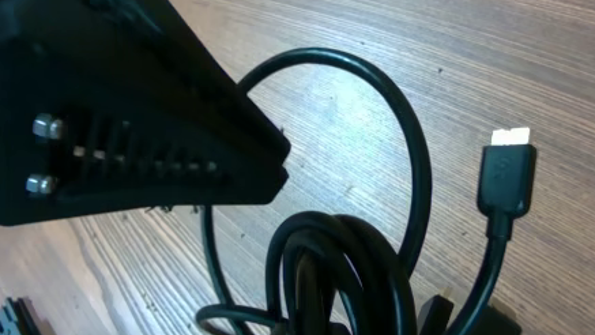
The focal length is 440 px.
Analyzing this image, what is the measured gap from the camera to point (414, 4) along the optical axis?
1.327 ft

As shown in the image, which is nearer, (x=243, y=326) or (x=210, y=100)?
(x=210, y=100)

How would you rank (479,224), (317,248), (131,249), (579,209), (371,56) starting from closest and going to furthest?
(317,248) → (579,209) → (479,224) → (371,56) → (131,249)

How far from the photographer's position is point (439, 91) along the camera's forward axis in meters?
0.364

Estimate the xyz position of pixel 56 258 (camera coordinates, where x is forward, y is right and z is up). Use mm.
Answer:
(576, -311, -117)

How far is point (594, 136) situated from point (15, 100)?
0.330 metres

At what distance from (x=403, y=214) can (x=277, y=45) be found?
0.238 meters

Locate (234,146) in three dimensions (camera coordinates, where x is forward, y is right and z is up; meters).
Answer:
(0.118, -0.016, 0.005)

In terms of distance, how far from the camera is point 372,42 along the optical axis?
41.6 cm

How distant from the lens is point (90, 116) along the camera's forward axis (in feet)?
0.353

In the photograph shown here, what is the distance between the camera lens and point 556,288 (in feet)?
0.913

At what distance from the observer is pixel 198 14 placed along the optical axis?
1.876 feet

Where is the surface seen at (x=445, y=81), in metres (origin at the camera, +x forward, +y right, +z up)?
(0.365, 0.124, 0.072)

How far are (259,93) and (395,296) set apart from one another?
0.386 meters

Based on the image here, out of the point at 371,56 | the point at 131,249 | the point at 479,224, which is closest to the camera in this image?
the point at 479,224

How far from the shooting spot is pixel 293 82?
1.484ft

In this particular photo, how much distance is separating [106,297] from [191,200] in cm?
43.9

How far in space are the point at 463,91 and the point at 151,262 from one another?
35.8 cm

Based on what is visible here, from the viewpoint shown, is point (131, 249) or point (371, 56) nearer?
point (371, 56)

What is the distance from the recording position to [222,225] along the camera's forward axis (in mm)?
443

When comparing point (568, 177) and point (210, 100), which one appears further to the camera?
point (568, 177)

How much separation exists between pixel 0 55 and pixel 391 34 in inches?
14.42

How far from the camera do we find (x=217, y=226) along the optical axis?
0.447 meters
